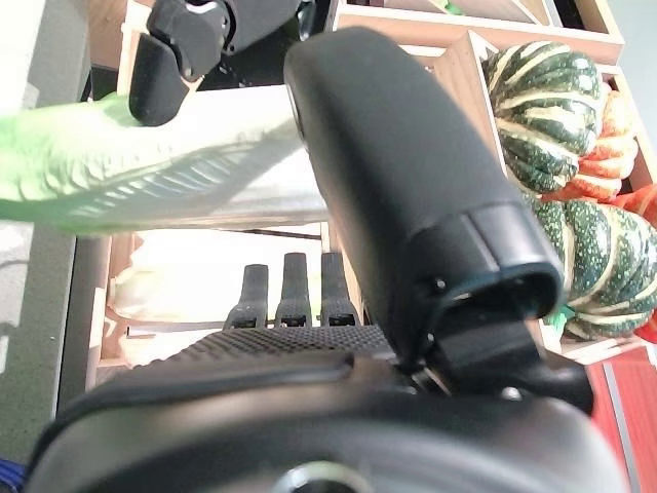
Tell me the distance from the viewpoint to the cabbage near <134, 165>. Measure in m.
Roughly 0.152m
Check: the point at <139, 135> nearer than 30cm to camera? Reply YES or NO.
YES
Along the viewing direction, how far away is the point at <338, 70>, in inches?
Roughly 2.9in
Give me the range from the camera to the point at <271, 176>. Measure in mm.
Roughly 159mm
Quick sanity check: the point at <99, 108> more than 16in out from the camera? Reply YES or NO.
NO
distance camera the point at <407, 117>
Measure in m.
Roughly 0.063m
